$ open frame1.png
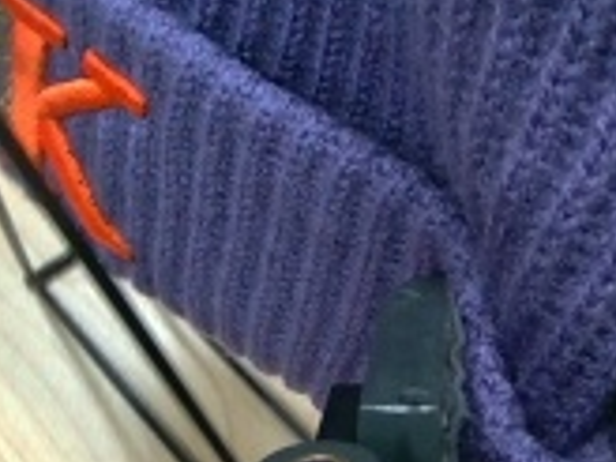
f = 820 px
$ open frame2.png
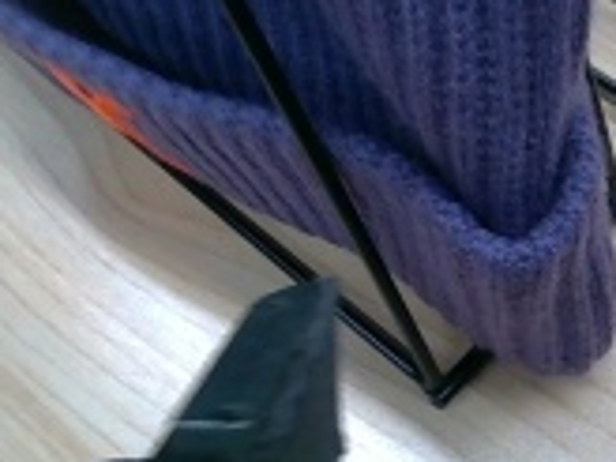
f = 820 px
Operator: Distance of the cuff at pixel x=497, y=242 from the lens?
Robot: About 12.4 cm
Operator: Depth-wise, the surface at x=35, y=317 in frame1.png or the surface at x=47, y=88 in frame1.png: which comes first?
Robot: The surface at x=47, y=88 in frame1.png
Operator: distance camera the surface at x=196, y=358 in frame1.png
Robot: About 28.7 cm
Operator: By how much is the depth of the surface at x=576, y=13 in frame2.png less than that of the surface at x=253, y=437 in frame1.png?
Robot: 16.5 cm
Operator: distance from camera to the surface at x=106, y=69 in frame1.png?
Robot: About 15.2 cm
